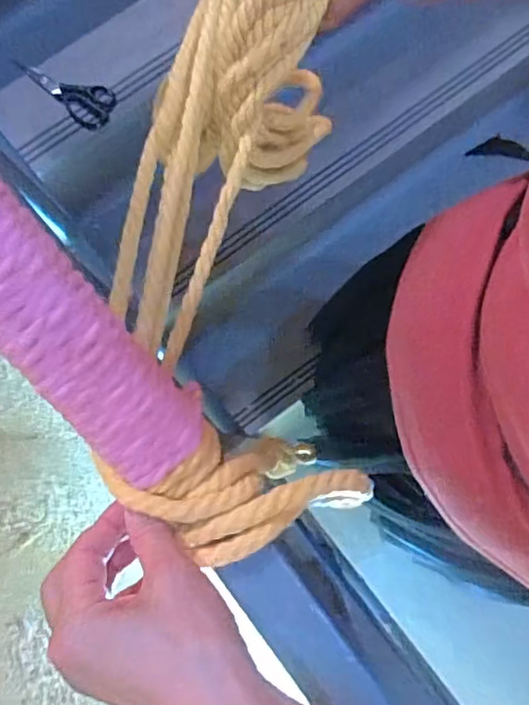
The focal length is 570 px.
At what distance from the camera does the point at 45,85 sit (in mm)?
872

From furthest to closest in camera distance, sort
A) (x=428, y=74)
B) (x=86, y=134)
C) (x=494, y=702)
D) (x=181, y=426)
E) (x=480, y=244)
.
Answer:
(x=494, y=702) > (x=428, y=74) > (x=86, y=134) > (x=480, y=244) > (x=181, y=426)

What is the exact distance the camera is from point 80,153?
884 millimetres

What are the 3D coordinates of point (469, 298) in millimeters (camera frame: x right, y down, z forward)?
(159, -42, 440)

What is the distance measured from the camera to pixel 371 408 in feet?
3.17

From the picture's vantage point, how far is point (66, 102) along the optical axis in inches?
34.19

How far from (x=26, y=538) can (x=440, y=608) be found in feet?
3.10

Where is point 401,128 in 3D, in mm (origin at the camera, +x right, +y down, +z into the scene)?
(265, -434, 1080)

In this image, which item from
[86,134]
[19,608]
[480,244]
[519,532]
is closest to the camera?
[519,532]

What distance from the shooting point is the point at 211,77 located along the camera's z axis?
0.40 meters

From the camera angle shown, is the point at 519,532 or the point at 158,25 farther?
the point at 158,25

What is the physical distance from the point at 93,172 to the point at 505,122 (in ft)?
2.95

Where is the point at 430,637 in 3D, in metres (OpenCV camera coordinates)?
(0.349, 0.597, 1.238)

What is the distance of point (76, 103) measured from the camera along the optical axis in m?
0.86

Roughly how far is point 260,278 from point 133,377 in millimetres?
892

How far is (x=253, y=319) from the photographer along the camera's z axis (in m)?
1.19

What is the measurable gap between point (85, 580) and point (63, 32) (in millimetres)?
918

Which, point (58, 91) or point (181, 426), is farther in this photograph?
point (58, 91)

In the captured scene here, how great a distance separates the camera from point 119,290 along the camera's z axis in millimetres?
389

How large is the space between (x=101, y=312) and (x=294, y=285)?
0.91 m

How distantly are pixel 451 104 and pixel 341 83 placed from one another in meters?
0.23

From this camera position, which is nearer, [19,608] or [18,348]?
[18,348]

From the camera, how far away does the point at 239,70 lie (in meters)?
0.38
